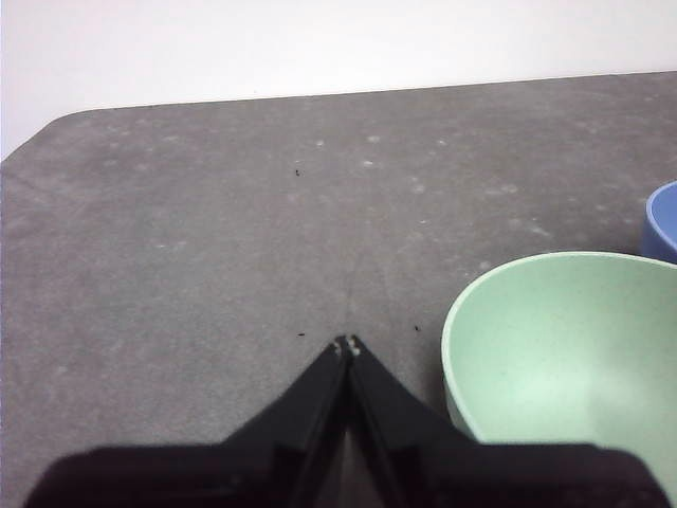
camera depth of the green bowl at column 571, row 361 = 254 millimeters
farther from camera (the surface at column 419, row 379 vs the surface at column 288, row 147) = the surface at column 288, row 147
lens-to-surface at column 253, row 156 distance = 576 millimeters
the surface at column 200, row 260 camera depth = 391 millimeters
the surface at column 270, row 340 or the surface at column 23, row 97 farther away = the surface at column 23, row 97
distance camera to the surface at column 152, row 29 = 703 millimeters
